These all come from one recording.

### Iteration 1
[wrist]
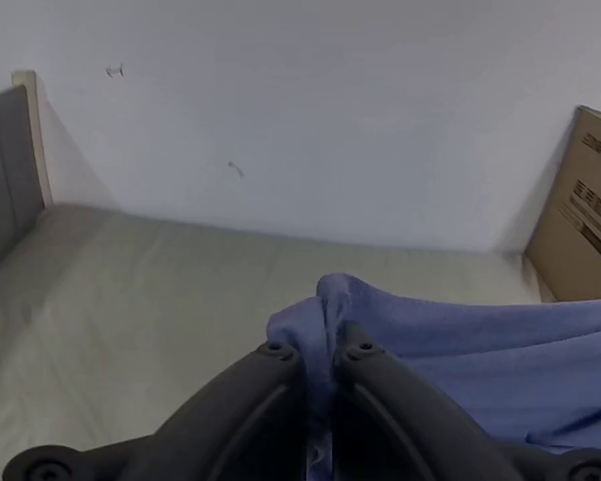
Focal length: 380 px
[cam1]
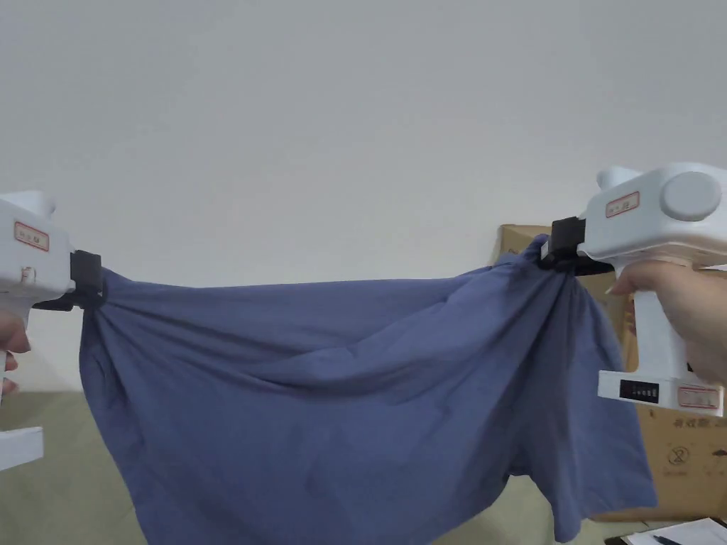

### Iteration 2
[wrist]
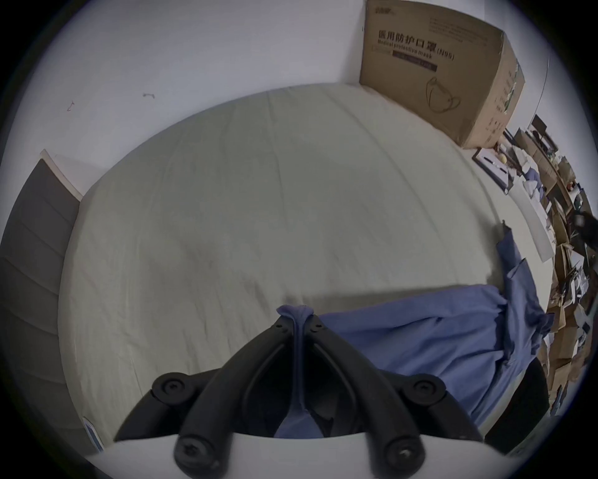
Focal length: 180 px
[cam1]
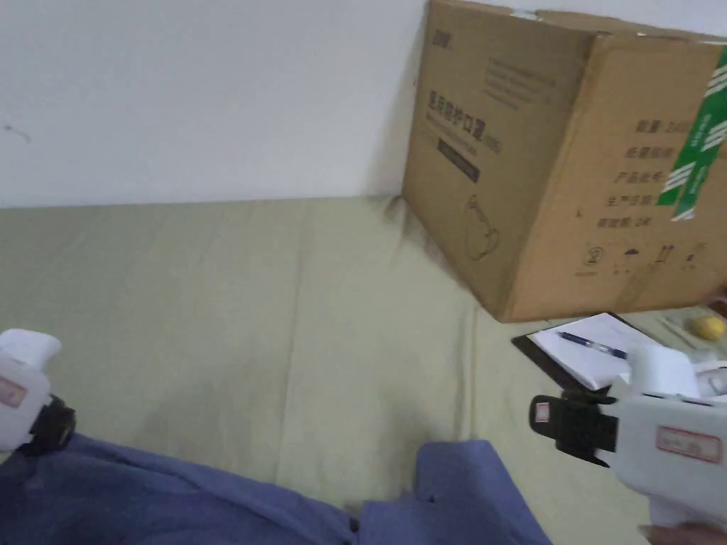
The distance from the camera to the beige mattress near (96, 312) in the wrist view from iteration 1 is 718 mm.
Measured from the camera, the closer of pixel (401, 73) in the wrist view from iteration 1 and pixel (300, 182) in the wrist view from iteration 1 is pixel (401, 73) in the wrist view from iteration 1.
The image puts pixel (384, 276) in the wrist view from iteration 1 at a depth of 948 mm.
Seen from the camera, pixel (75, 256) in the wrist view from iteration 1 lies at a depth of 837 mm.
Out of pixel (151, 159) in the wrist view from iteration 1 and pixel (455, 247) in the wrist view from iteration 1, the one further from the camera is pixel (455, 247) in the wrist view from iteration 1.
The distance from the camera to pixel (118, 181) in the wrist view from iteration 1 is 978 mm.
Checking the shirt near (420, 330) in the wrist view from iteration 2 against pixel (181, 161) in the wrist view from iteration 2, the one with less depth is the shirt near (420, 330) in the wrist view from iteration 2.
